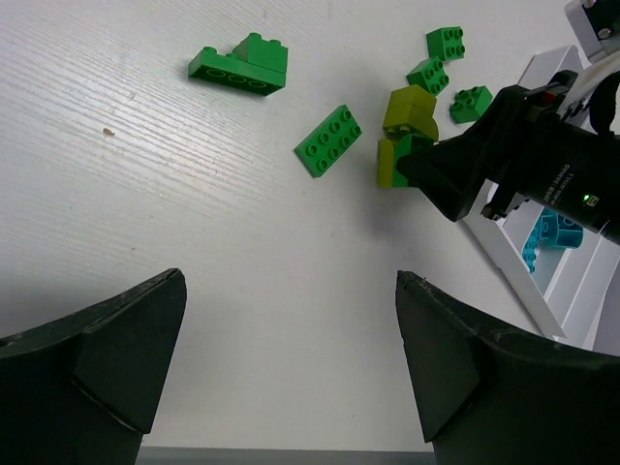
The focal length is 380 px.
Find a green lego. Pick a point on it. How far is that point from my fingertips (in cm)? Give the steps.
Where the fingertips would meet: pixel (289, 279), depth ~ 14.9 cm
Green lego: pixel (325, 144), depth ~ 33.0 cm
Ahead = object depth - fingertip depth = 33.0 - 14.9 = 18.1 cm
Right of the fingertips ~ 2.5 cm
Down from the fingertips ~ -9.6 cm
Total distance = sqrt(ahead**2 + right**2 + down**2) = sqrt(18.1**2 + 2.5**2 + (-9.6)**2) = 20.6 cm
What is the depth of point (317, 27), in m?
0.325
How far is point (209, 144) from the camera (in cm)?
28.6
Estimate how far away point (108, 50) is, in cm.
24.5
